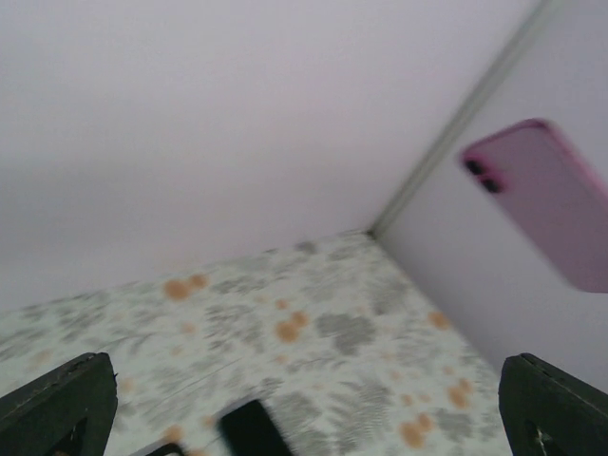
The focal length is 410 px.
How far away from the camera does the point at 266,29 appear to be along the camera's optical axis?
1.354 ft

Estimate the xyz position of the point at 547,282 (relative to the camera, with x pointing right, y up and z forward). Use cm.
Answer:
(46.2, -10.3, 77.9)

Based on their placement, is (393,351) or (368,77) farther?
(393,351)

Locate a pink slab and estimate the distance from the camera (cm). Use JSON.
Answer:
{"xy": [560, 214], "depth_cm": 26.3}

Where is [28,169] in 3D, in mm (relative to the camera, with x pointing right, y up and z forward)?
(-251, 53, 369)

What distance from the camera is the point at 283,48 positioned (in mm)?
444

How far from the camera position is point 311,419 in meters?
0.555

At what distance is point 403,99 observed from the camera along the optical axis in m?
0.674

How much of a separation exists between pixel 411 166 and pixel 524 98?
9.73 inches

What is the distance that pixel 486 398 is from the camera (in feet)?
2.446

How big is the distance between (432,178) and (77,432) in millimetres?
896

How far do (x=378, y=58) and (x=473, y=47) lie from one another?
238 millimetres

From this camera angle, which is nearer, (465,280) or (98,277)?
(98,277)

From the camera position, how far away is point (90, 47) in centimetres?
32.5

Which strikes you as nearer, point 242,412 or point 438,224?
point 242,412

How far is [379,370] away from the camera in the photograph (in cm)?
67.5

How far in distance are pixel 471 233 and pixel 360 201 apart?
24.1 cm

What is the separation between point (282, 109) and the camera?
0.517 meters
